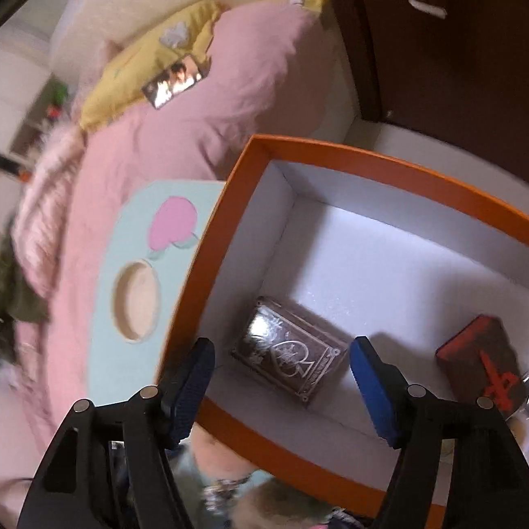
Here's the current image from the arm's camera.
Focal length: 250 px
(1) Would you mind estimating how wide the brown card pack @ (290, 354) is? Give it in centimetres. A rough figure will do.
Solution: 5
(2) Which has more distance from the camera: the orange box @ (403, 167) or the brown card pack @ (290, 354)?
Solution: brown card pack
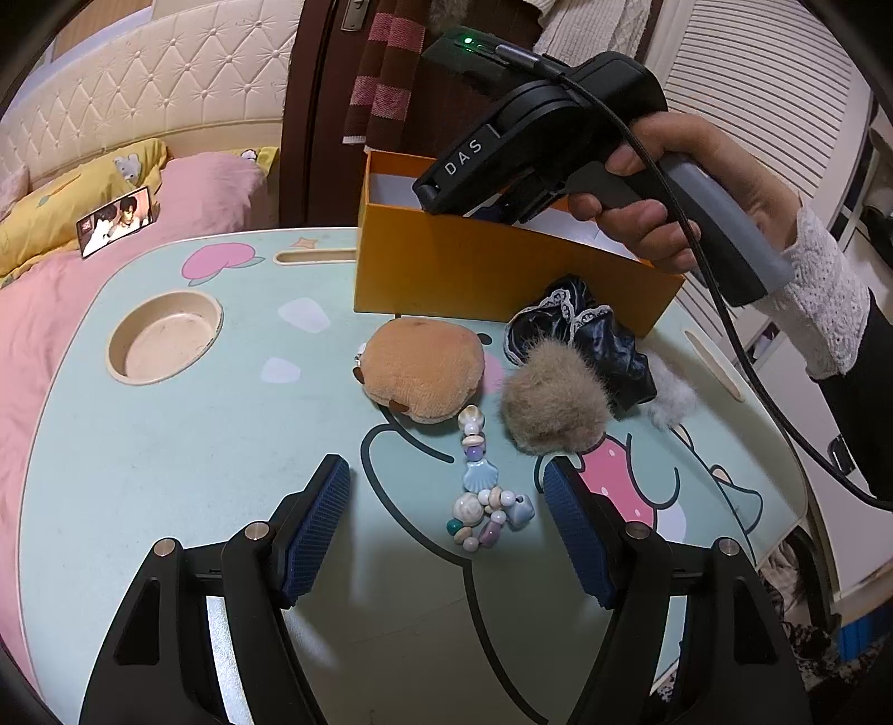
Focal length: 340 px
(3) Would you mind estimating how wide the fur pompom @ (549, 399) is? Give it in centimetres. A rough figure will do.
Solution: 4
